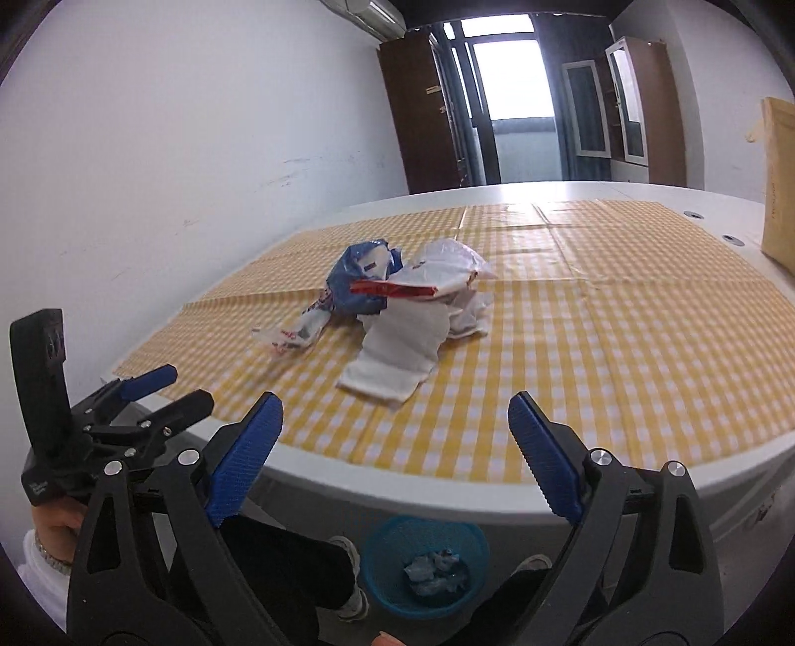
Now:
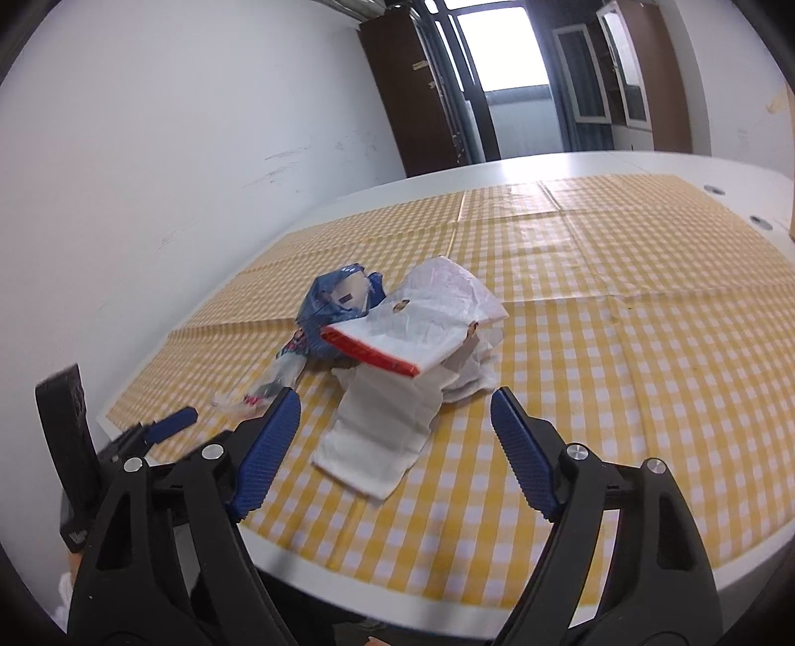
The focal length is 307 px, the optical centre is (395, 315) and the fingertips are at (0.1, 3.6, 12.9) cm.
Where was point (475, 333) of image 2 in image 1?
[474, 282]
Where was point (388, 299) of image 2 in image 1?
[408, 263]
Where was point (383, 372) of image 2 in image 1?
[405, 307]
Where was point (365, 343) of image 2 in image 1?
[394, 283]
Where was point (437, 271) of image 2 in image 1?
[446, 246]
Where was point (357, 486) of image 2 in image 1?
[379, 395]
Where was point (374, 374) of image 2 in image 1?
[395, 313]
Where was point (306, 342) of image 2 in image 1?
[331, 301]
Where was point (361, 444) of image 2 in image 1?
[381, 367]
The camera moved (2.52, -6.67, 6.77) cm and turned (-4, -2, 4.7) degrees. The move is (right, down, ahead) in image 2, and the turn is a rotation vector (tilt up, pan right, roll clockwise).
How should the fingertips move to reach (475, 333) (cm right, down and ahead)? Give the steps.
Match in image 1: (474, 282)
Lens distortion: small
With the camera's turn undone = (474, 282) rotated by (4, 2, -4.7) degrees = (483, 253)
Shift in y = 253 − 333 = -80 px
Pixels from centre = 253 − 315 = -62 px
Depth = (focal length × move down − pixels from centre × move ahead) / shift = (307 × (-6.67) − (-62) × 6.77) / (-80) = (-2047.69 − (-419.74)) / (-80) = -1627.95 / (-80) = 20.3 cm
Right of the camera = (x − centre x) × depth / focal length = (475 − 395) × 20.3 / 307 = 5.3 cm
Down from the camera = (y − centre y) × depth / focal length = (333 − 315) × 20.3 / 307 = 1.2 cm
From the fingertips = (right, down, depth) − fingertips = (5.3, 1.2, 20.3) − (0.1, 3.6, 12.9) = (5.2, -2.4, 7.4) cm
Between the fingers? no
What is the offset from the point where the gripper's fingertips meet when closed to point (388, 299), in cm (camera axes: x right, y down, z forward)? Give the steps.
Match in image 1: (408, 263)
Lens distortion: small
With the camera's turn undone = (408, 263) rotated by (4, 2, -4.7) degrees = (414, 239)
Shift in y = 239 − 299 = -60 px
Pixels from centre = 239 − 315 = -76 px
Depth = (focal length × move down − pixels from centre × move ahead) / shift = (307 × (-6.67) − (-76) × 6.77) / (-60) = (-2047.69 − (-514.52)) / (-60) = -1533.17 / (-60) = 25.6 cm
Right of the camera = (x − centre x) × depth / focal length = (388 − 395) × 25.6 / 307 = -0.6 cm
Down from the camera = (y − centre y) × depth / focal length = (299 − 315) × 25.6 / 307 = -1.3 cm
From the fingertips = (right, down, depth) − fingertips = (-0.6, -1.3, 25.6) − (0.1, 3.6, 12.9) = (-0.7, -4.9, 12.7) cm
Between the fingers? no
